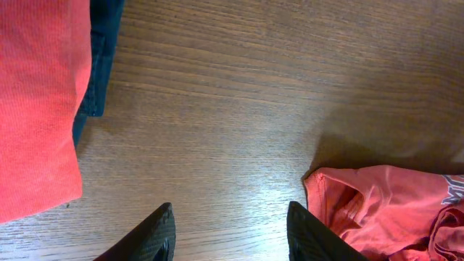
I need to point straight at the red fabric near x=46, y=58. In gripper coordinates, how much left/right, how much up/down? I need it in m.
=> Go 0.069 metres left and 0.058 metres up.
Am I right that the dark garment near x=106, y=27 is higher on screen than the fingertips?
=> Yes.
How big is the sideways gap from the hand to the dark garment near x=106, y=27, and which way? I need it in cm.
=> About 7.2 centimetres left.
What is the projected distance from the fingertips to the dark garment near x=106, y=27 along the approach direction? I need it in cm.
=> 7.7 centimetres or so.
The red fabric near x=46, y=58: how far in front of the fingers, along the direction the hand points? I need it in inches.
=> About 0.8 inches, forward only.
